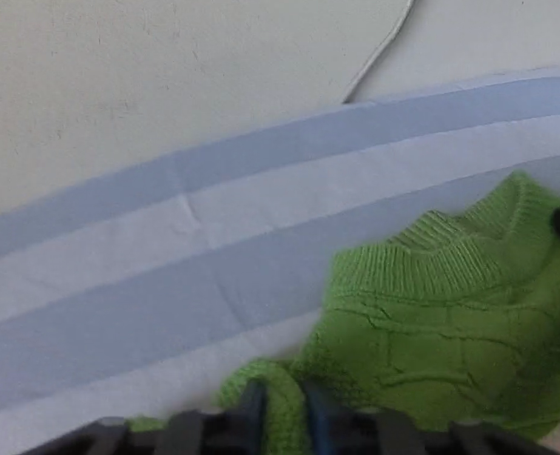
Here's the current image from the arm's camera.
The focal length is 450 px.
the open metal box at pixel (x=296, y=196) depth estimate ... not in view
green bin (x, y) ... not in the image
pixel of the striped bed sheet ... (x=133, y=255)
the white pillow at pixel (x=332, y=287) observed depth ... no white pillow in this image
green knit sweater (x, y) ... (x=468, y=329)
